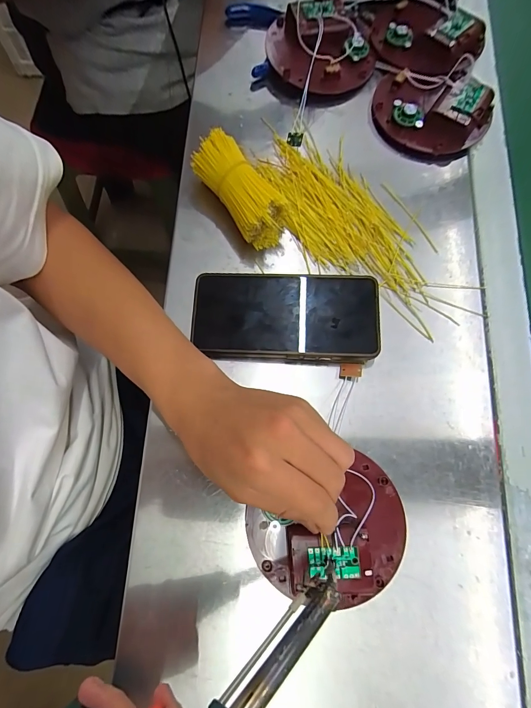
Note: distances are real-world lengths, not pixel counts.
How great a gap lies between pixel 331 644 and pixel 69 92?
946 millimetres

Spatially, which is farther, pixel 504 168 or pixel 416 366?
pixel 504 168

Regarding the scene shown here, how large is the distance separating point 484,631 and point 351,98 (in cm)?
51.4

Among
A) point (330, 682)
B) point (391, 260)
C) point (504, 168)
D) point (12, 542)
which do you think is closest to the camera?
point (330, 682)

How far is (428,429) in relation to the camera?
0.286 m

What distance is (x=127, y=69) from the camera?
0.602 metres

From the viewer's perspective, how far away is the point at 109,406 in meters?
0.363

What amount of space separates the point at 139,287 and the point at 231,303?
8.3 cm

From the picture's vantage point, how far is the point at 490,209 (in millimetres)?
372

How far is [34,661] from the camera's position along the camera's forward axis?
0.877 feet

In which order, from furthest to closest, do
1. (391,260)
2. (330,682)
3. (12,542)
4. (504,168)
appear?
(504,168), (391,260), (12,542), (330,682)

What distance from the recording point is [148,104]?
0.628 m

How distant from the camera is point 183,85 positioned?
0.625 metres

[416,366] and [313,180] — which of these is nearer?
[416,366]

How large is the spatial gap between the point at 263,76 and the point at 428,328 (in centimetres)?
33.3

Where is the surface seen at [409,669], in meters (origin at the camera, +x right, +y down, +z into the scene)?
(0.104, 0.232, 0.221)

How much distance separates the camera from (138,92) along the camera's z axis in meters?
0.613

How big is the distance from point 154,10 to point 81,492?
69.1 cm

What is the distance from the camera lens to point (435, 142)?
1.275ft

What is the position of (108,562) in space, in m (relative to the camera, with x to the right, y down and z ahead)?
(-0.162, 0.217, 0.301)

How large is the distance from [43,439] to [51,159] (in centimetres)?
22.5

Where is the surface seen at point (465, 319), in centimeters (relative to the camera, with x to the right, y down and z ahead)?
(18.0, -2.5, 32.8)

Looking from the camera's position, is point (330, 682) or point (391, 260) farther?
point (391, 260)
